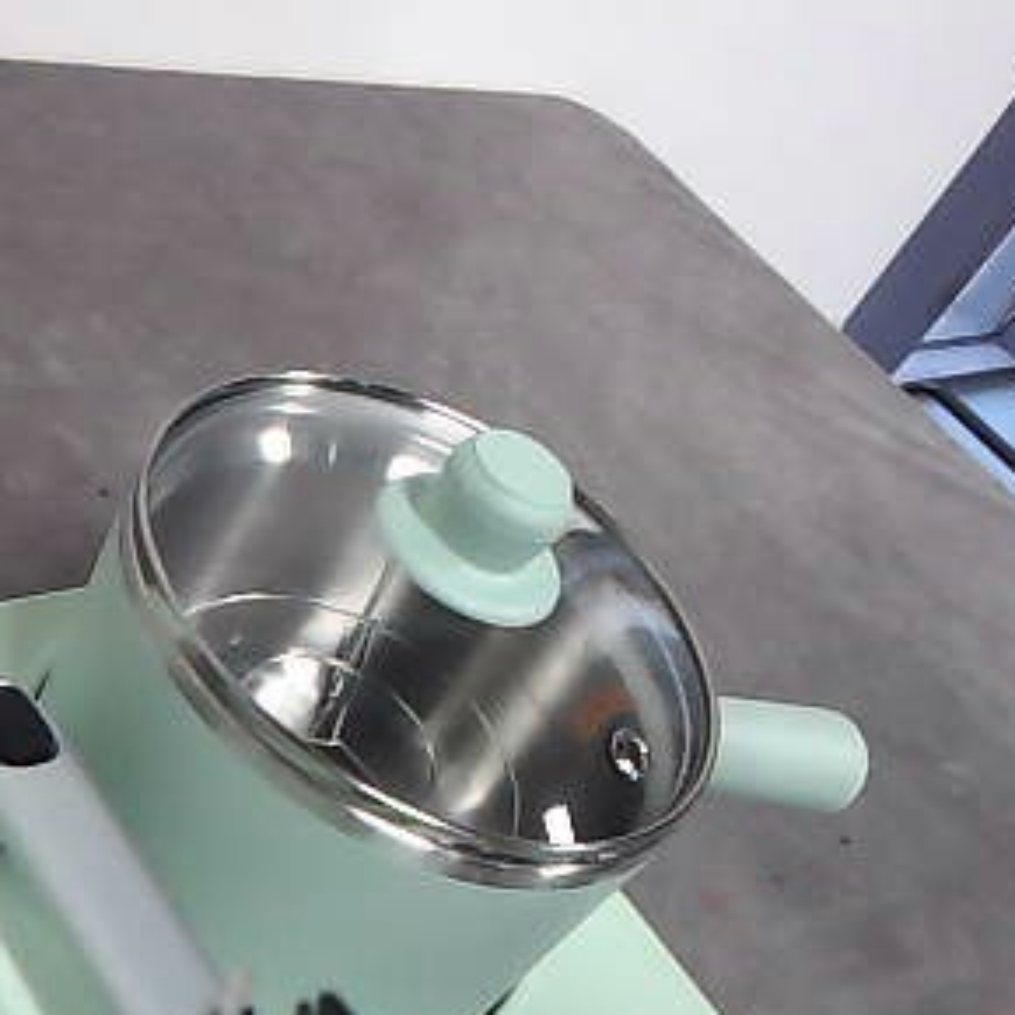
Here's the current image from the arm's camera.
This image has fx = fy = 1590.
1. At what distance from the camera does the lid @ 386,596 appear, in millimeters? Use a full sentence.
The lid @ 386,596 is at a depth of 382 millimeters.
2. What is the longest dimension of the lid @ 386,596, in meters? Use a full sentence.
The real-world length of the lid @ 386,596 comes to approximately 0.150 meters.
